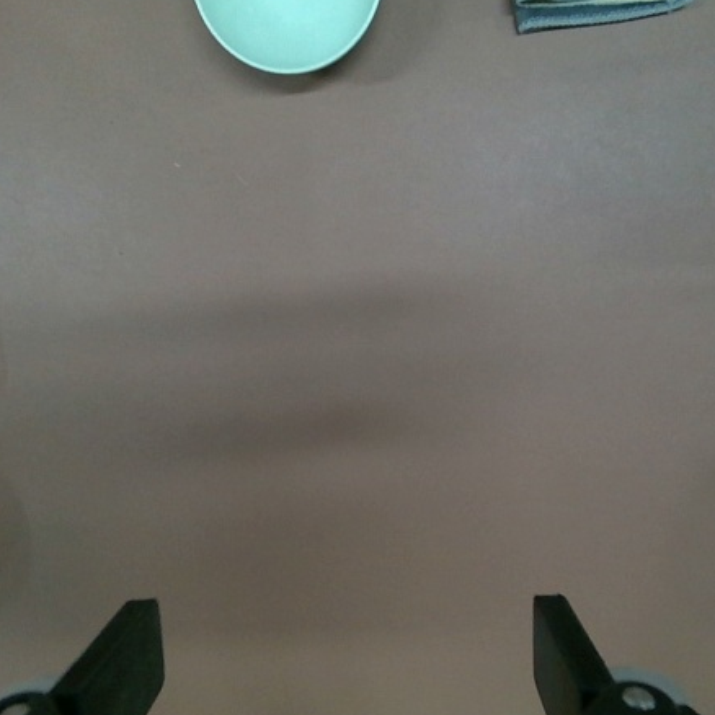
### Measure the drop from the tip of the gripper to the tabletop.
about 37.8 cm

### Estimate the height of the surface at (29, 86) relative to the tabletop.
about 0.0 cm

